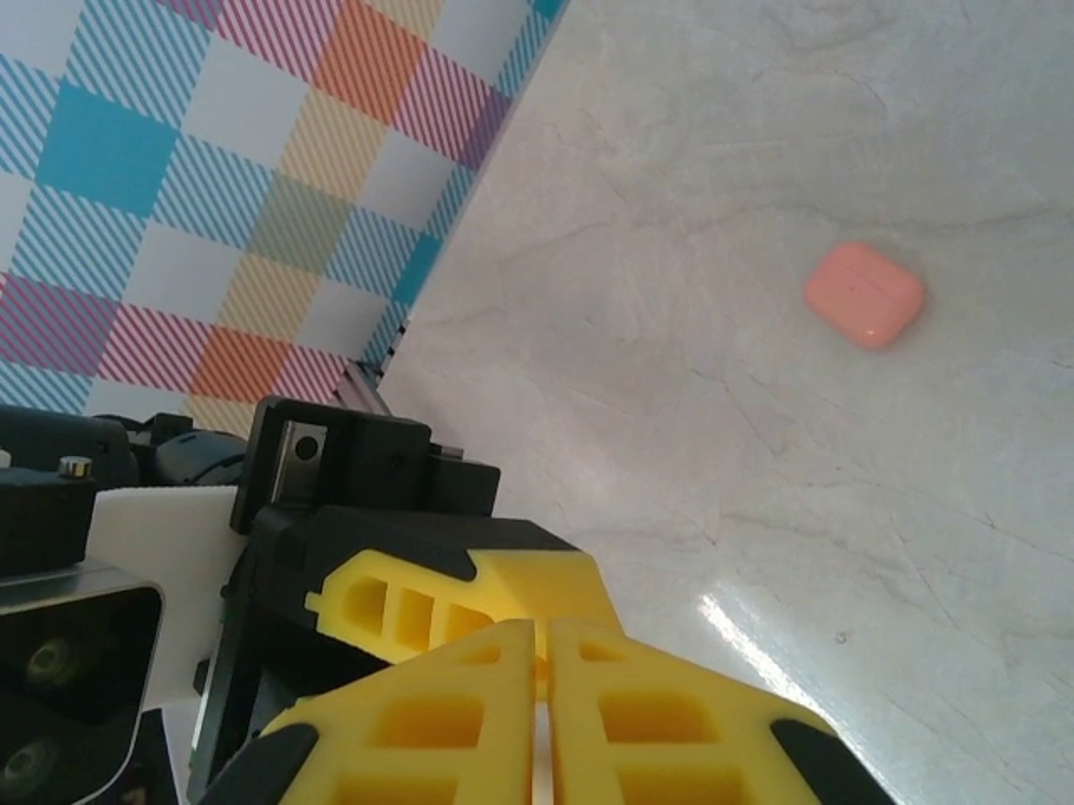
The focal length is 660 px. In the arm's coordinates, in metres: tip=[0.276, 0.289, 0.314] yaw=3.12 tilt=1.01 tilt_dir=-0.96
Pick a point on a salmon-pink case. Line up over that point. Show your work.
Salmon-pink case: pixel (863, 294)
Going straight down, the gripper lands at: (988, 616)
Gap right in the image ≈ -0.024 m
Gap up in the image ≈ 0.165 m
Image right, in the arm's axes = (cos(yaw), sin(yaw)) = (cos(3.12), sin(3.12)) = (-1.000, 0.022)
Image up, in the arm's axes = (-sin(yaw), cos(yaw)) = (-0.022, -1.000)
Move = gap right * image right + gap up * image up = -0.024 * (-1.000, 0.022) + 0.165 * (-0.022, -1.000) = (0.020, -0.166) m
New position = tip + move = (0.276, 0.289) + (0.020, -0.166) = (0.296, 0.123) m
Distance to move = sqrt(0.020^2 + (-0.166)^2) = 0.167 m
Already lined up (within 0.02 m)? 0.167 >= 0.02, so no
